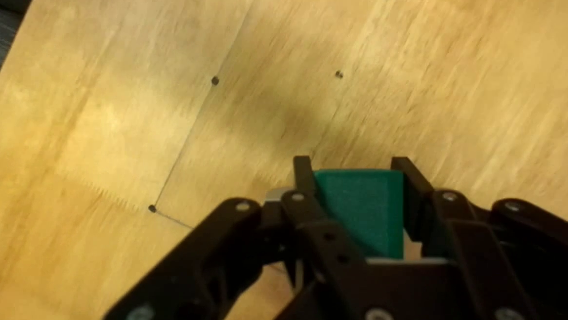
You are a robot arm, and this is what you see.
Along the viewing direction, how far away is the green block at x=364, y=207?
roughly 143 mm
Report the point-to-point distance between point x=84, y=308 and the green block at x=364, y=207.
roughly 244 mm
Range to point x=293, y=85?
roughly 264 mm
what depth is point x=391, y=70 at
roughly 260 mm
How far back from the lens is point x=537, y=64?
roughly 254 mm
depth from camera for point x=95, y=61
roughly 272 mm
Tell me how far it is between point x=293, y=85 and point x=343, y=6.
roughly 68 mm
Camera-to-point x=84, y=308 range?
roughly 274 mm
